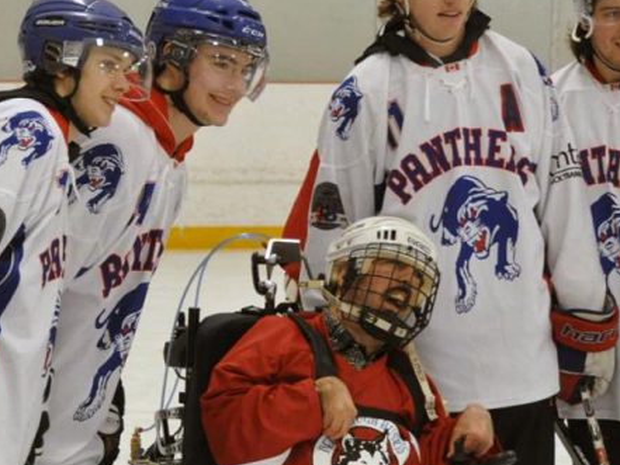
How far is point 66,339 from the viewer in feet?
18.0

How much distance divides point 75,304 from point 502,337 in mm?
674

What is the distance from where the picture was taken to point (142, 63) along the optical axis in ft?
17.3

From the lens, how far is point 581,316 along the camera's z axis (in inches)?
225

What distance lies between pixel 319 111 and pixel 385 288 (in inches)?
483

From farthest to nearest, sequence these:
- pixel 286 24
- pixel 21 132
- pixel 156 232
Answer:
pixel 286 24 > pixel 156 232 > pixel 21 132

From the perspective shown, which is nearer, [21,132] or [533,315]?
[21,132]

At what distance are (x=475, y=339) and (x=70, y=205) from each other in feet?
2.33

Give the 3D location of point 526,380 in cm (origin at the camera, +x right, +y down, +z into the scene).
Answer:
(34, 23, 566)

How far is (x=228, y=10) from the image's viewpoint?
18.5 ft

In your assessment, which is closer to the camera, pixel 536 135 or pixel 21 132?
pixel 21 132

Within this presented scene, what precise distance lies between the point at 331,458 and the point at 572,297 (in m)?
0.68

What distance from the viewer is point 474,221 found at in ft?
18.4

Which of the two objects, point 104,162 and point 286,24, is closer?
point 104,162

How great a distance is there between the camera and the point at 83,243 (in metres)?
5.35

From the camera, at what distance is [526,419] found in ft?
18.7

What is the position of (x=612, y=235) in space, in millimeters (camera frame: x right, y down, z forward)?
(488, 5, 5907)

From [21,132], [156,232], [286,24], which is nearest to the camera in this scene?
[21,132]

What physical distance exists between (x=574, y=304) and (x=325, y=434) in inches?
27.9

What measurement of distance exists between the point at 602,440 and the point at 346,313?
77cm

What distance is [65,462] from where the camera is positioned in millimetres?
5555

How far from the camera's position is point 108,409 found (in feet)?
19.0

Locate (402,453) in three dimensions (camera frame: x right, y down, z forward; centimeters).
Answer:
(13, 32, 525)
